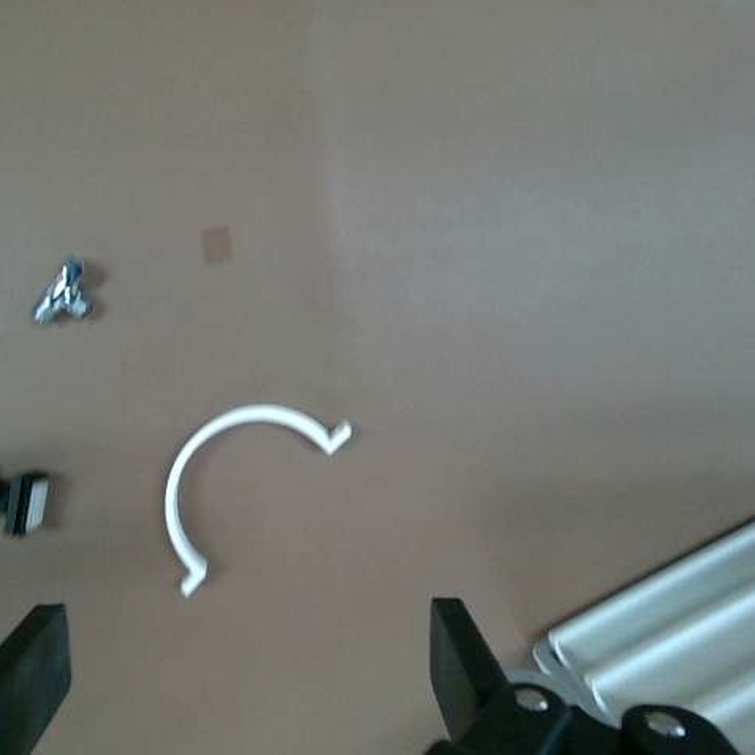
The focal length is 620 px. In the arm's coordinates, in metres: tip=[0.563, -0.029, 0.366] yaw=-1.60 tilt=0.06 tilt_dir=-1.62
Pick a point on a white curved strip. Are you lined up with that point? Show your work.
White curved strip: at (326, 439)
Where the gripper would land: (256, 418)
Gap right in the image ≈ 0.059 m
Gap up in the image ≈ -0.018 m
Image right, in the arm's axes = (cos(yaw), sin(yaw)) = (cos(-1.60), sin(-1.60)) = (-0.029, -1.000)
Image up, in the arm's axes = (-sin(yaw), cos(yaw)) = (1.000, -0.029)
Move = gap right * image right + gap up * image up = 0.059 * (-0.029, -1.000) + (-0.018) * (1.000, -0.029) = (-0.020, -0.058) m
Goal = tip + move = (0.563, -0.029) + (-0.020, -0.058) = (0.543, -0.087) m
Length of the move = sqrt((-0.020)^2 + (-0.058)^2) = 0.061 m
Lined up (within 0.02 m)? 0.061 >= 0.02, so no
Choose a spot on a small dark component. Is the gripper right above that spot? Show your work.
Small dark component: at (21, 497)
Where the gripper would land: (256, 418)
Gap right in the image ≈ -0.190 m
Gap up in the image ≈ -0.056 m
Image right, in the arm's axes = (cos(yaw), sin(yaw)) = (cos(-1.60), sin(-1.60)) = (-0.029, -1.000)
Image up, in the arm's axes = (-sin(yaw), cos(yaw)) = (1.000, -0.029)
Move = gap right * image right + gap up * image up = -0.190 * (-0.029, -1.000) + (-0.056) * (1.000, -0.029) = (-0.050, 0.192) m
Goal = tip + move = (0.563, -0.029) + (-0.050, 0.192) = (0.513, 0.163) m
Length of the move = sqrt((-0.050)^2 + 0.192^2) = 0.198 m
Lined up (within 0.02 m)? 0.198 >= 0.02, so no
